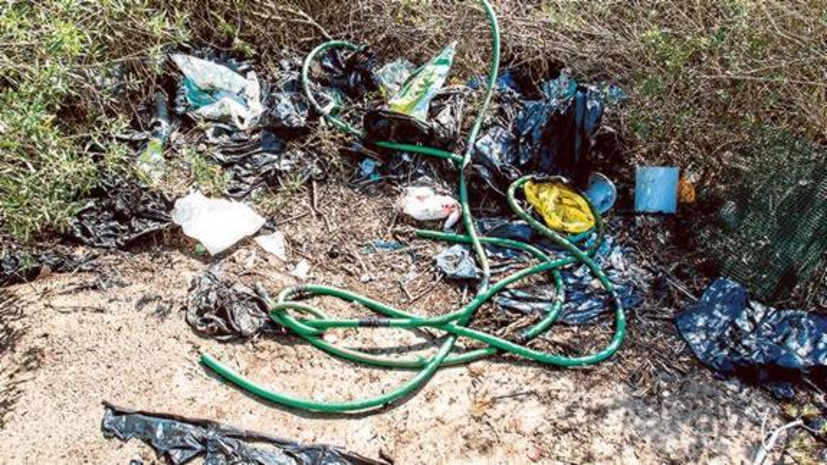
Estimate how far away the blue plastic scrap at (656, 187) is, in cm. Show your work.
Opposite edges: (656, 166), (656, 213)
True span ≈ 26.9 cm
Apparent span = 213 - 166 = 47 px
Focal length ≈ 680 px
Depth = focal length * true span / apparent span = 680 * 26.9 / 47 = 389.2 cm
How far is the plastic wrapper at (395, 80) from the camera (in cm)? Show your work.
Opposite edges: (411, 62), (382, 94)
True span ≈ 27.9 cm
Apparent span = sqrt((411 - 382)^2 + (94 - 62)^2) = 43 px
Depth = focal length * true span / apparent span = 680 * 27.9 / 43 = 441.2 cm
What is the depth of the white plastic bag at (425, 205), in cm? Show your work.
Opposite edges: (398, 196), (460, 216)
True span ≈ 37.4 cm
Apparent span = sqrt((460 - 398)^2 + (216 - 196)^2) = 65 px
Depth = focal length * true span / apparent span = 680 * 37.4 / 65 = 391.3 cm
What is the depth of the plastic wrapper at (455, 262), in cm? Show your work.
Opposite edges: (435, 262), (476, 262)
True span ≈ 21.4 cm
Apparent span = 476 - 435 = 41 px
Depth = focal length * true span / apparent span = 680 * 21.4 / 41 = 354.9 cm
